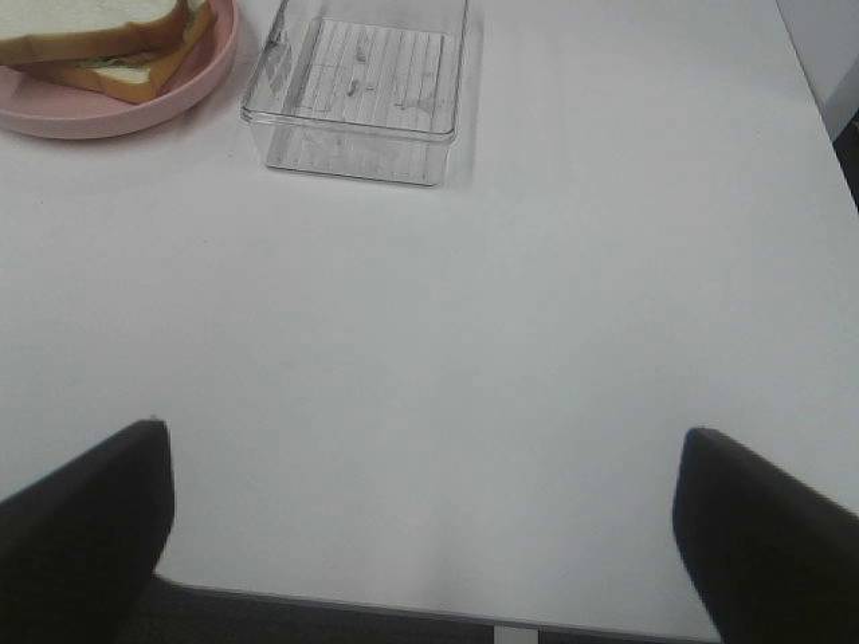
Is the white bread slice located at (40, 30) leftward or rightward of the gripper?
left
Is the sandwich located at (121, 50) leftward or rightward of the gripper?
left
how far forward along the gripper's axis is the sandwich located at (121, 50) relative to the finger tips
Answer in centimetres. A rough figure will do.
approx. 38 cm
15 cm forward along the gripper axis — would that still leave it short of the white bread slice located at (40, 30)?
yes
